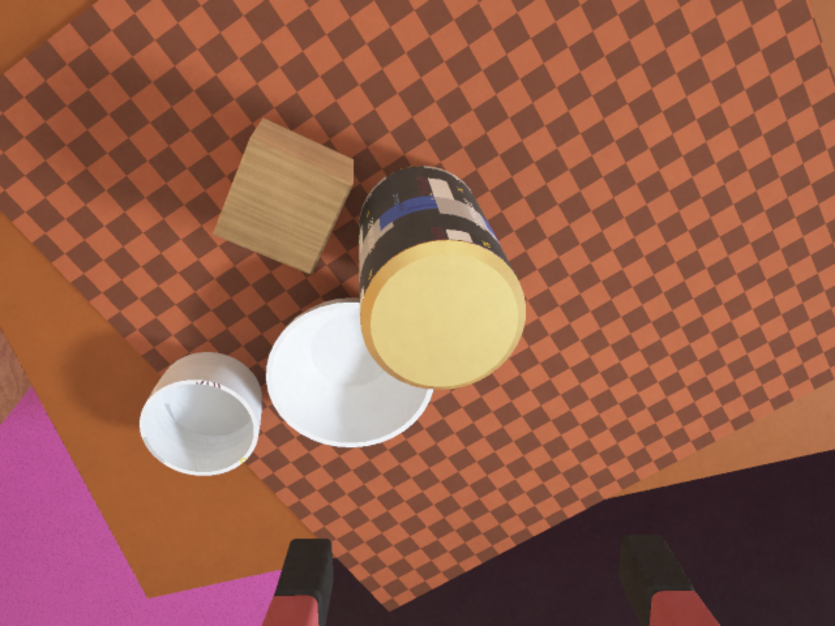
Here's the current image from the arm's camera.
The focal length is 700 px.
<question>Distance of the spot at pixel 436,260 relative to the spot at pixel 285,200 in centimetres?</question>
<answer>About 9.6 centimetres</answer>
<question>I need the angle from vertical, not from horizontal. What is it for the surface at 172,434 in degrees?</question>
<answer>About 4 deg</answer>
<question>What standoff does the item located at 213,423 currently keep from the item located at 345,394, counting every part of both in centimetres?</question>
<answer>About 1.2 centimetres</answer>
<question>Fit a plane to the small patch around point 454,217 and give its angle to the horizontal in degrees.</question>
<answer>About 90 deg</answer>
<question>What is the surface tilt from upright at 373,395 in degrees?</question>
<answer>About 46 deg</answer>
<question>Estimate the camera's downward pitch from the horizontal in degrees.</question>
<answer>About 64 deg</answer>
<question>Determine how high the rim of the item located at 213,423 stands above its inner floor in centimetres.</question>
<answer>About 3.2 centimetres</answer>
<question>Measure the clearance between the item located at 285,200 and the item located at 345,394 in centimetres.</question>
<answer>About 2.4 centimetres</answer>
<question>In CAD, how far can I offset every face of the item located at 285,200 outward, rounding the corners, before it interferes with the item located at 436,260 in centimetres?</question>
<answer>About 1.4 centimetres</answer>
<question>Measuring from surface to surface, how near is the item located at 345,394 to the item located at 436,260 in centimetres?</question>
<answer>About 0.7 centimetres</answer>
